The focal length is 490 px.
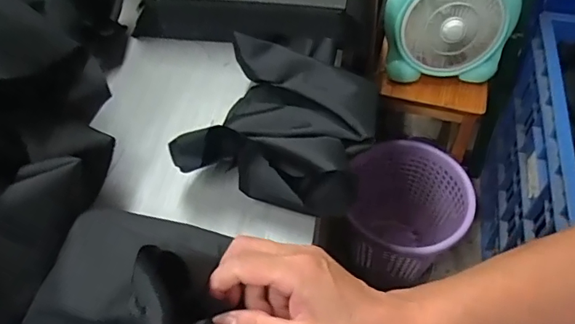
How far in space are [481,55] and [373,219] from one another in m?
0.475

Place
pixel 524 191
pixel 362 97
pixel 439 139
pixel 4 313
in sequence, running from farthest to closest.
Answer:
pixel 439 139
pixel 524 191
pixel 362 97
pixel 4 313

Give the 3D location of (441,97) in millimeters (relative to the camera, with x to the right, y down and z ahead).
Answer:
(300, -126, 961)

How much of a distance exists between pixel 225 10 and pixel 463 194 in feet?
2.219

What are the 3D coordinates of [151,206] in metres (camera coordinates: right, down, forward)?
(-0.128, 0.041, 0.463)

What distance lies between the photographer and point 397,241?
1.255 m

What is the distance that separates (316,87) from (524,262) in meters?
0.247

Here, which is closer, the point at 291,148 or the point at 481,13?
the point at 291,148

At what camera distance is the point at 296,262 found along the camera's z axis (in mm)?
319

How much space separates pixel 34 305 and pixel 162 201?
0.485ft

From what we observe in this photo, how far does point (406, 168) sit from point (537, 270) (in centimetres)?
75.4

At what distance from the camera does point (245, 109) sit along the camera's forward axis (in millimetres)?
510

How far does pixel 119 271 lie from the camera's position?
0.362m

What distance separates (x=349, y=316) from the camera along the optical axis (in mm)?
315

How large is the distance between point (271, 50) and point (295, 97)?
0.202 feet

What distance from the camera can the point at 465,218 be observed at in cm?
98.9

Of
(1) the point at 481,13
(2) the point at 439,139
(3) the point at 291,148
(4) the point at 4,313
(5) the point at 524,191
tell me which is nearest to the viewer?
(4) the point at 4,313

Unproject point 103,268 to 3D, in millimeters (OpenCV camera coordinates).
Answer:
(-137, 79, 366)

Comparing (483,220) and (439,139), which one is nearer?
(483,220)

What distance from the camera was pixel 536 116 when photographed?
3.229 ft

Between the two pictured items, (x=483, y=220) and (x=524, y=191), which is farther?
(x=483, y=220)

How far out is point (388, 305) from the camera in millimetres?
328

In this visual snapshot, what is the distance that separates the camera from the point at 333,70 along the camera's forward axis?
0.505 metres
